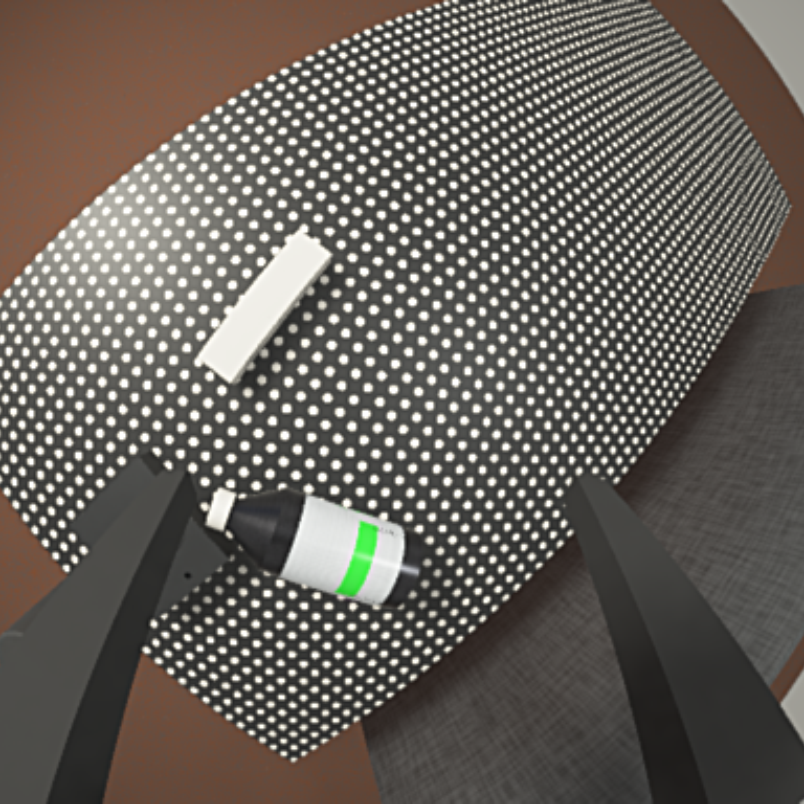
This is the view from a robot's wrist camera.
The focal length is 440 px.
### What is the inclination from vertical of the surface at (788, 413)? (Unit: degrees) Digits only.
0

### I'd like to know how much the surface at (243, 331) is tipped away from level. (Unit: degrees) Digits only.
0

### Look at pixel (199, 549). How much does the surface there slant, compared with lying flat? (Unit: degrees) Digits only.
1

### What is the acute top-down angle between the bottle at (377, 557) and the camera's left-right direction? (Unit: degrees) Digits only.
22

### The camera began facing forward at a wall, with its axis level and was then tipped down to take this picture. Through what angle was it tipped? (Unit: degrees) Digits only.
76

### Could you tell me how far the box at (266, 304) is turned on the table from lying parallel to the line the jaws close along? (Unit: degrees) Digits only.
54

